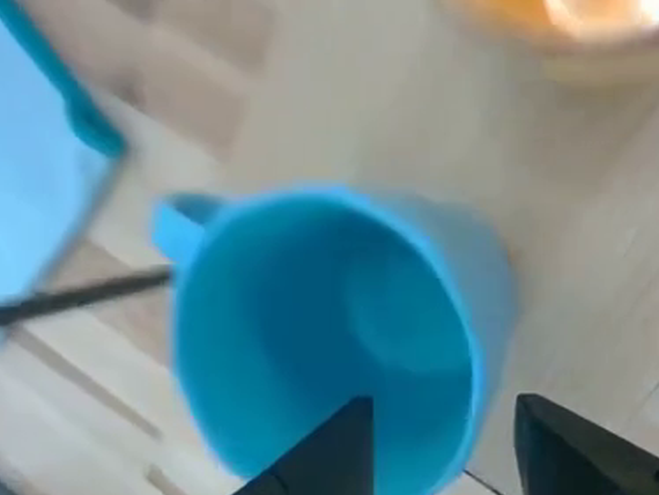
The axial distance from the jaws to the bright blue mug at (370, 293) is 8.9 centimetres.
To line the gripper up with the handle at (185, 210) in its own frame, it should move 6.8 centimetres to the left and 2.7 centimetres up.
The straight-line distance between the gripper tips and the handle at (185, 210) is 9.9 centimetres.
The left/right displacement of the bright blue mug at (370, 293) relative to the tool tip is 1.7 centimetres to the left.
